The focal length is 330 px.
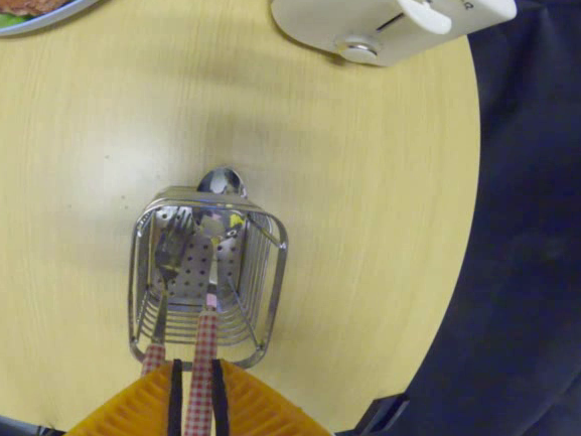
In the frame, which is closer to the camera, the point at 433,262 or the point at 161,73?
the point at 161,73

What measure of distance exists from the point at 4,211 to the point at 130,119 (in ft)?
0.471

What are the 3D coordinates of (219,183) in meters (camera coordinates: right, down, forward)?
(-0.052, -0.029, 0.234)

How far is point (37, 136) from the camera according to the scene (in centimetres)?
19.1

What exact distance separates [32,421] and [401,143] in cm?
57.2

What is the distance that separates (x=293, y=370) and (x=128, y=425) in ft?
0.866

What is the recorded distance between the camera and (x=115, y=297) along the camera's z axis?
0.779 feet

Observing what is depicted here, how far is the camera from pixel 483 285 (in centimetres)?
36.3

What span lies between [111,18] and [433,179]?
13.25 inches

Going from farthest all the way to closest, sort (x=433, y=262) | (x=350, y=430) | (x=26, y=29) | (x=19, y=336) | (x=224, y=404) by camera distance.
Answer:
(x=350, y=430)
(x=433, y=262)
(x=19, y=336)
(x=26, y=29)
(x=224, y=404)

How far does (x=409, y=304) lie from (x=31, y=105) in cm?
42.4

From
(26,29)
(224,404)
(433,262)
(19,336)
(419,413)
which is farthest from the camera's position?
(419,413)

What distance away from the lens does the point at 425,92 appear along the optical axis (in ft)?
0.923

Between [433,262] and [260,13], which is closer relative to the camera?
[260,13]

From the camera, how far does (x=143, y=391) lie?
0.096m

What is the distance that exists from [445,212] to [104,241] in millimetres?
327

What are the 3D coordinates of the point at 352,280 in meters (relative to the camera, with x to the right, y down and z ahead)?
(0.061, 0.066, 0.299)

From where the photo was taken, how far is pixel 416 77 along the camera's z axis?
0.903 feet

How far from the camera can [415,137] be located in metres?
0.287

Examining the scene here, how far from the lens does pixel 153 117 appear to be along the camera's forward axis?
0.716 feet

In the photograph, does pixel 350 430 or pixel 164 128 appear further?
pixel 350 430

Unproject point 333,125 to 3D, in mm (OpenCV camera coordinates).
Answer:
(39, -88, 261)

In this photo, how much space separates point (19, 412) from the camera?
0.225 metres
